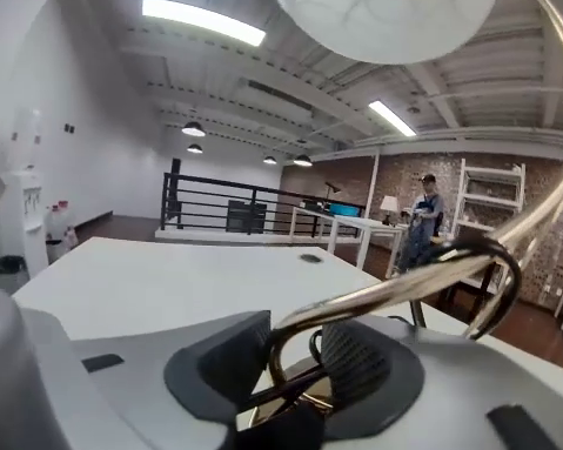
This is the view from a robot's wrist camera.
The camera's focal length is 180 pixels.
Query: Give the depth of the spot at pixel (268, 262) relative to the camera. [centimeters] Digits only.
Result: 39.9
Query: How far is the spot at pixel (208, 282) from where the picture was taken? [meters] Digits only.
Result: 0.283
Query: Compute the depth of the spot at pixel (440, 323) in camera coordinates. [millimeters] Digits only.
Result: 211
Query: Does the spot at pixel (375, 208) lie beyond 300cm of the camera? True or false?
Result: True.
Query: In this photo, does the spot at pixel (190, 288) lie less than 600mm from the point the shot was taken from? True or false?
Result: True.
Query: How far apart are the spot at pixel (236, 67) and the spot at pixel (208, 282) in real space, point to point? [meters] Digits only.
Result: 3.186
